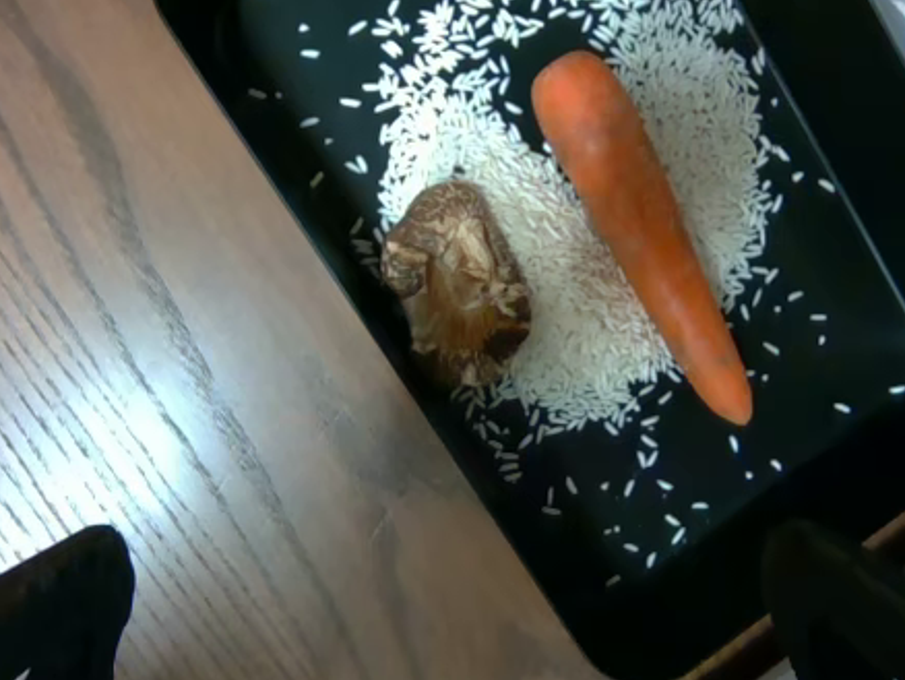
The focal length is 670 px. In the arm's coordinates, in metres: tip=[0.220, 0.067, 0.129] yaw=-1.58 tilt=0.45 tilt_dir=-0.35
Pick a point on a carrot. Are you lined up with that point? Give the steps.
Carrot: at (589, 116)
Where the gripper would land: (383, 404)
Error right in the picture ≈ 0.061 m
Error up in the picture ≈ 0.094 m
Picture right, in the arm's axes = (cos(yaw), sin(yaw)) = (cos(-1.58), sin(-1.58)) = (-0.009, -1.000)
Picture up, in the arm's axes = (-sin(yaw), cos(yaw)) = (1.000, -0.009)
Move = error right × picture right + error up × picture up = 0.061 × (-0.009, -1.000) + 0.094 × (1.000, -0.009) = (0.093, -0.062) m
Goal = tip + move = (0.220, 0.067) + (0.093, -0.062) = (0.313, 0.005) m
Distance to move = √(0.093² + (-0.062)²) = 0.112 m
Lined up (within 0.02 m)? 0.112 ≥ 0.02, so no
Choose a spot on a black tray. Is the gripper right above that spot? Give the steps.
Black tray: at (891, 257)
Where the gripper would land: (383, 404)
Error right in the picture ≈ 0.190 m
Error up in the picture ≈ 0.054 m
Picture right, in the arm's axes = (cos(yaw), sin(yaw)) = (cos(-1.58), sin(-1.58)) = (-0.009, -1.000)
Picture up, in the arm's axes = (-sin(yaw), cos(yaw)) = (1.000, -0.009)
Move = error right × picture right + error up × picture up = 0.190 × (-0.009, -1.000) + 0.054 × (1.000, -0.009) = (0.052, -0.190) m
Goal = tip + move = (0.220, 0.067) + (0.052, -0.190) = (0.272, -0.123) m
Distance to move = √(0.052² + (-0.190)²) = 0.197 m
Lined up (within 0.02 m)? 0.197 ≥ 0.02, so no
